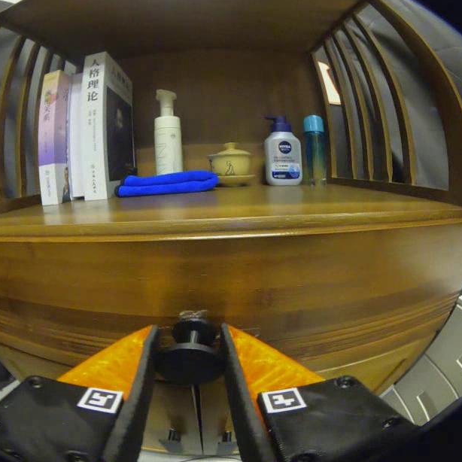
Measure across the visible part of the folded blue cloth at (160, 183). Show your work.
Actual span ≈ 13.5 cm
Endpoints: (117, 187), (217, 179)
Span in pixels = √((217 − 117)² + (187 − 179)²) = 100 px
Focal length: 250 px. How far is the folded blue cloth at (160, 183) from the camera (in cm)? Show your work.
Distance from the camera = focal length × actual span ÷ span in pixels = 250 × 13.5 ÷ 100 = 33.8 cm
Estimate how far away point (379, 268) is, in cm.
13.6
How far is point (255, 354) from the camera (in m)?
0.104
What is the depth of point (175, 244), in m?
0.138
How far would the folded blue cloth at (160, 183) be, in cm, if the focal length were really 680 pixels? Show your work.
Distance from the camera = focal length × actual span ÷ span in pixels = 680 × 13.5 ÷ 100 = 91.8 cm
